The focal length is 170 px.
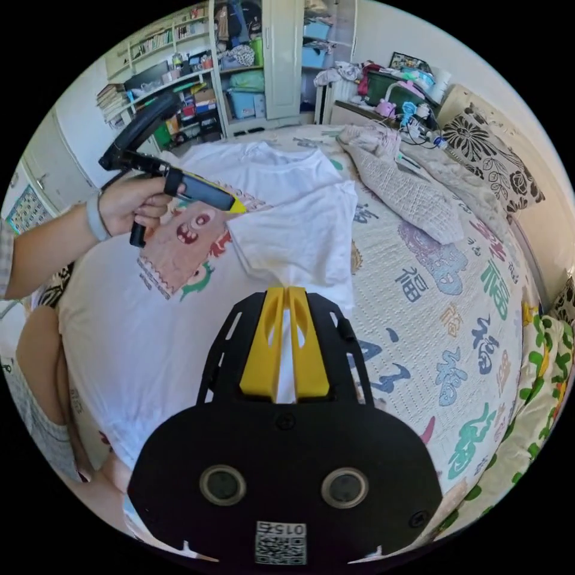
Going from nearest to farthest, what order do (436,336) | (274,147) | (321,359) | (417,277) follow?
1. (321,359)
2. (436,336)
3. (417,277)
4. (274,147)

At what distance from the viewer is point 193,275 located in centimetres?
18.9

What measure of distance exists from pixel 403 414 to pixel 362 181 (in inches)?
15.04

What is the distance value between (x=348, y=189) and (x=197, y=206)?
0.833 feet

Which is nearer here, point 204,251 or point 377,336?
point 377,336

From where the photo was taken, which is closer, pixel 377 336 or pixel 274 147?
pixel 377 336

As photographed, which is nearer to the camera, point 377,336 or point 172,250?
point 377,336

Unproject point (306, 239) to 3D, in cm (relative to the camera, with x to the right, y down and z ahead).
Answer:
(2.3, -6.6, 20.8)

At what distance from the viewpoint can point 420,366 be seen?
14.9 cm

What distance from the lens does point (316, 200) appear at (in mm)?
233

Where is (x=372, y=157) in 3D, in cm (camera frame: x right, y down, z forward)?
(16.3, -26.0, 24.3)

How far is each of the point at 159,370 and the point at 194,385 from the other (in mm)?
50

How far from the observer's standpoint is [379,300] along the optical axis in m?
0.181

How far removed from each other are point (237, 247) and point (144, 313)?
0.151m

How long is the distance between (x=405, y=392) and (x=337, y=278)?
153mm

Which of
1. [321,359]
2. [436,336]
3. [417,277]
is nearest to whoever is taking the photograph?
[321,359]

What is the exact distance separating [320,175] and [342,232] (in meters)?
0.142

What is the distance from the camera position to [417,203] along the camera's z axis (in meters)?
0.209

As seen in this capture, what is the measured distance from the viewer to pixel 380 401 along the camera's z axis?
0.136m

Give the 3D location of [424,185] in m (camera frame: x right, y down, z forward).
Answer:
(0.246, -0.189, 0.208)

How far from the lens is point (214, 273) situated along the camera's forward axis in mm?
189

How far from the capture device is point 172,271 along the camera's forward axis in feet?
0.626

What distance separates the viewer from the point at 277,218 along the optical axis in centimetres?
22.2
